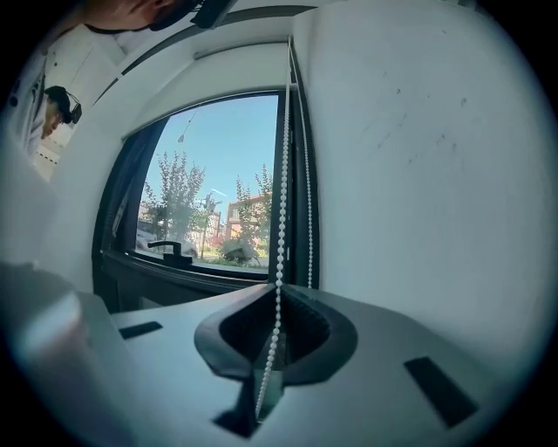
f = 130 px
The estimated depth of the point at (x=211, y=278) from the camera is 24.7 centimeters.
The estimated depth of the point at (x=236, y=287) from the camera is 22.6 centimeters.
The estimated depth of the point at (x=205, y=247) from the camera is 36.0 centimeters.
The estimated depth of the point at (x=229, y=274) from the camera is 30.3 centimeters.
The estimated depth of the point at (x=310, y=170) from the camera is 22.1 centimeters.
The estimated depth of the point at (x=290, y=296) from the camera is 8.5 centimeters.
